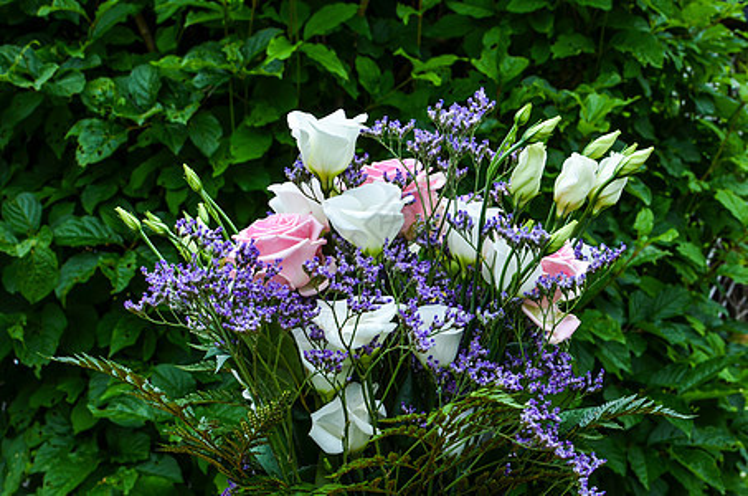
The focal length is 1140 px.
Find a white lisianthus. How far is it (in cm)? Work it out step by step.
Position in the image: (354, 323)
Endpoints: (317, 324), (395, 323)
Size in pixels = √((395 − 317)² + (324 − 323)²) = 78 px
Actual size ≈ 6.0 cm
Distance = focal length × actual size ÷ size in pixels = 1140 × 6.0 ÷ 78 = 87.7 cm
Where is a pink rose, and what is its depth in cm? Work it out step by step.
Position in the image: (552, 310)
Endpoints: (549, 341), (567, 242)
Size in pixels = √((567 − 549)² + (341 − 242)²) = 101 px
Actual size ≈ 8.1 cm
Distance = focal length × actual size ÷ size in pixels = 1140 × 8.1 ÷ 101 = 91.4 cm
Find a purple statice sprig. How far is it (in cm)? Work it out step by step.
Position in the image: (222, 288)
Endpoints: (144, 271), (316, 306)
Size in pixels = √((316 − 144)² + (306 − 271)²) = 176 px
Actual size ≈ 13.4 cm
Distance = focal length × actual size ÷ size in pixels = 1140 × 13.4 ÷ 176 = 86.8 cm
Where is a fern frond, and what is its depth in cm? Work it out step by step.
Position in the image: (203, 432)
Endpoints: (60, 357), (283, 483)
Size in pixels = √((283 − 60)² + (483 − 357)²) = 256 px
Actual size ≈ 20.4 cm
Distance = focal length × actual size ÷ size in pixels = 1140 × 20.4 ÷ 256 = 90.8 cm
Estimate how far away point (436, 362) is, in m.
0.894
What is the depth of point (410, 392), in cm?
94.5
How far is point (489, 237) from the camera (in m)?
0.907
